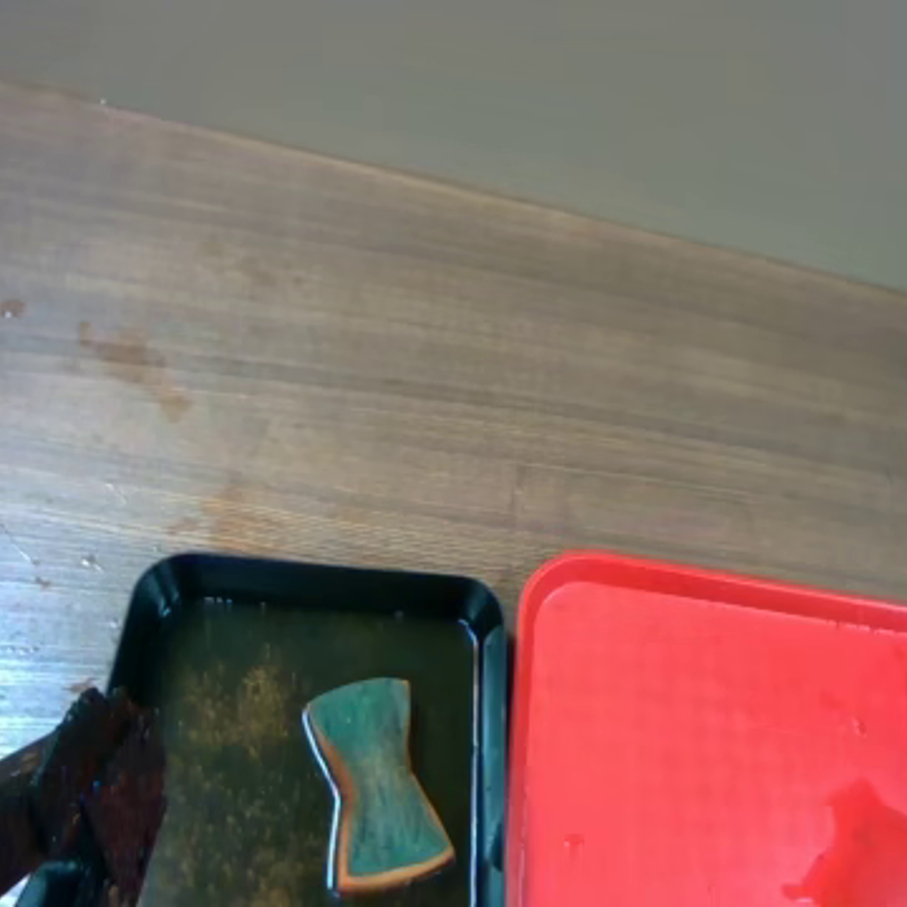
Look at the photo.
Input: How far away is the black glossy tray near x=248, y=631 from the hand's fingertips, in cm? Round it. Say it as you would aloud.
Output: Thirty-eight centimetres
